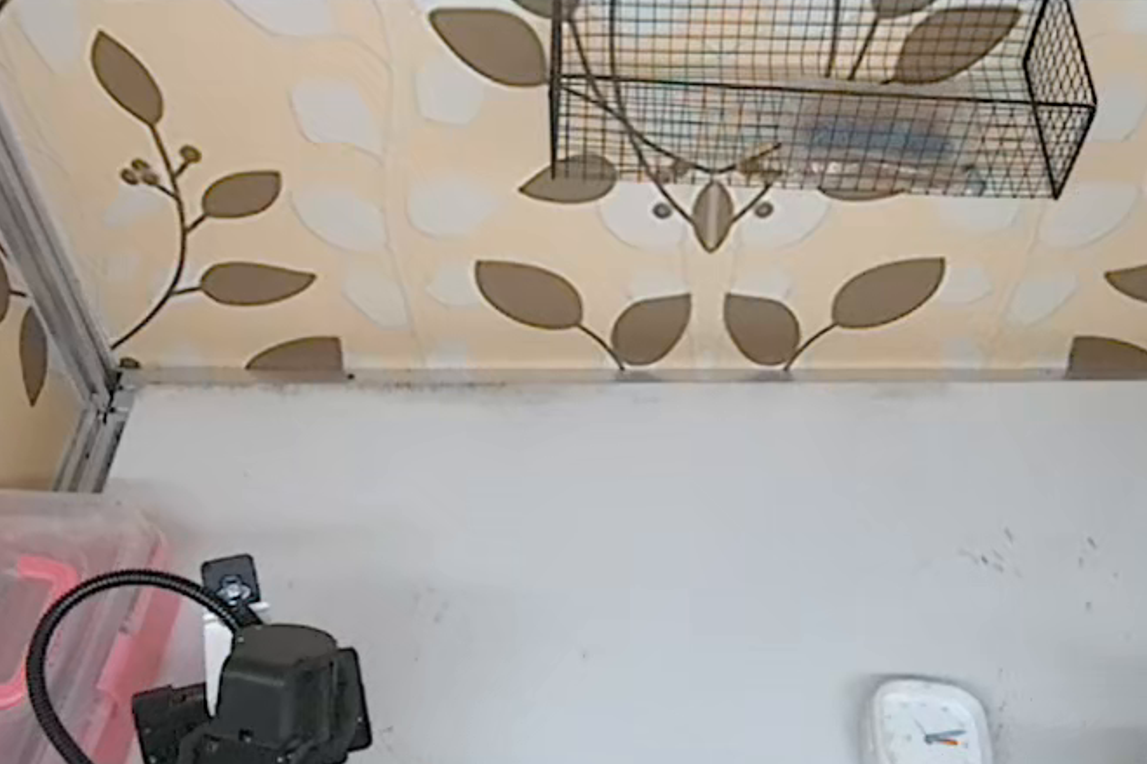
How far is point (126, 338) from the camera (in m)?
1.243
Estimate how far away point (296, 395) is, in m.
1.226
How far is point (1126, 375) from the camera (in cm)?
125.1
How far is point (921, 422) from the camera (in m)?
1.209
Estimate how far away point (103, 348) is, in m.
1.245
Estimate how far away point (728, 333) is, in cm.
123.8
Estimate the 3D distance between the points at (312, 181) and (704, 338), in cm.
38.8
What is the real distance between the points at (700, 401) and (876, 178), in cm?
37.6
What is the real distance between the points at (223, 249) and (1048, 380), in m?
0.790
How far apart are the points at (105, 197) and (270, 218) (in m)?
0.143
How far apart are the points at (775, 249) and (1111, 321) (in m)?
0.335
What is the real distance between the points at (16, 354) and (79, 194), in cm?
15.9
